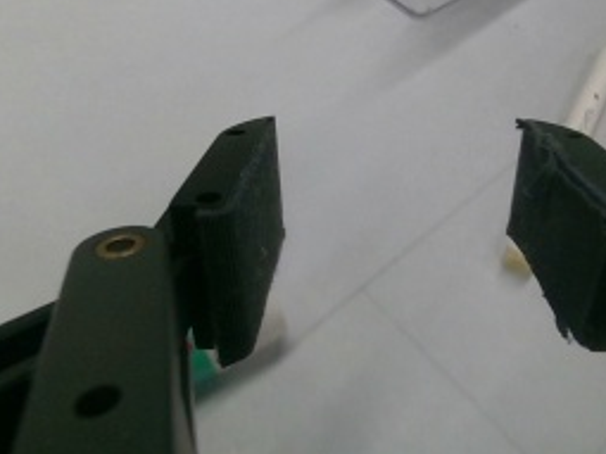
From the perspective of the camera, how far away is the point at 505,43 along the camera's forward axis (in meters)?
0.259

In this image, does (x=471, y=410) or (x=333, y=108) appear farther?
(x=333, y=108)

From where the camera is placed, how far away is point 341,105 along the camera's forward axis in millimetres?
240

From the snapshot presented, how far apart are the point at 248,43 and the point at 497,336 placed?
18.6cm

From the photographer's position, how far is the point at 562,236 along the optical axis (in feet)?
0.295

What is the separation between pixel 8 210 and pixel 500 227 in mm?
195

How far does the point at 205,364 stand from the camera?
16.6cm

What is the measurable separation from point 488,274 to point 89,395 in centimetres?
16.2

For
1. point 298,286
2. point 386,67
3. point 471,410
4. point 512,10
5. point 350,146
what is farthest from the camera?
point 512,10

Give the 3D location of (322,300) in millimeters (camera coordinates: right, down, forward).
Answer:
(7, 26, 188)

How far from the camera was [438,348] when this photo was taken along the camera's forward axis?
0.578 feet

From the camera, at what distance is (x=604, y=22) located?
0.874ft

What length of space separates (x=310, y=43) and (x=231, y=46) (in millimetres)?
40

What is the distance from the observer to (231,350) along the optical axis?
9.1 centimetres

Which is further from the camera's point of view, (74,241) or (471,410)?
(74,241)

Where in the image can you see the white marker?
(581,120)

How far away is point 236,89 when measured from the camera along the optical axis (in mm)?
248

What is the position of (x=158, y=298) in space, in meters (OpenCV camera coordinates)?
(-0.018, 0.009, 0.070)
